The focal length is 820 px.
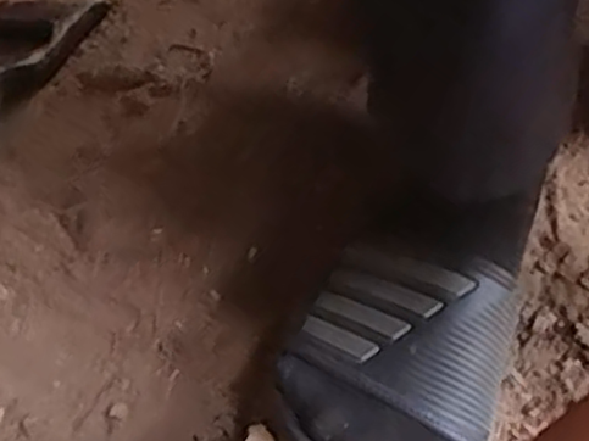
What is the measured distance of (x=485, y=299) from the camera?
381mm

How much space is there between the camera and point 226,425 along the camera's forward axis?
0.429 meters

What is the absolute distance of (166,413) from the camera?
0.437 m

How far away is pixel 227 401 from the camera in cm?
43.5

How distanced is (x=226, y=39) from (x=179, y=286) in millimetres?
198

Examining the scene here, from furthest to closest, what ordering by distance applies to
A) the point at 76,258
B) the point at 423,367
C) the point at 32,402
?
the point at 76,258, the point at 32,402, the point at 423,367

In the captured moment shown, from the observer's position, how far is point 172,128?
540 mm

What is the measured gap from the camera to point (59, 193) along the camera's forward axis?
1.698 ft

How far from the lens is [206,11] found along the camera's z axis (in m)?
0.596

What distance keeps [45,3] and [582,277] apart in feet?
1.377

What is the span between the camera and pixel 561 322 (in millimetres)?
457

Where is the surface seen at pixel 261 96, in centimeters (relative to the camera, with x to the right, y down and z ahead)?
(-2.3, -8.2, 54.8)

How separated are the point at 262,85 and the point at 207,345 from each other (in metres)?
0.191

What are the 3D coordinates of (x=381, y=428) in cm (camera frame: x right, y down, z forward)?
(3.7, 9.1, 36.0)

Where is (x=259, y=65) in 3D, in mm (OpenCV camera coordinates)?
(-25, -105, 562)

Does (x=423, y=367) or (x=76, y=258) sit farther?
(x=76, y=258)

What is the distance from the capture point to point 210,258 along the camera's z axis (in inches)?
18.63

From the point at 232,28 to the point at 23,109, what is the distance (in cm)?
15.6

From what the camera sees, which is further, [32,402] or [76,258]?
[76,258]

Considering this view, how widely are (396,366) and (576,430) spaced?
0.175 metres

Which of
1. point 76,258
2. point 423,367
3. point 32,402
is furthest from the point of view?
point 76,258
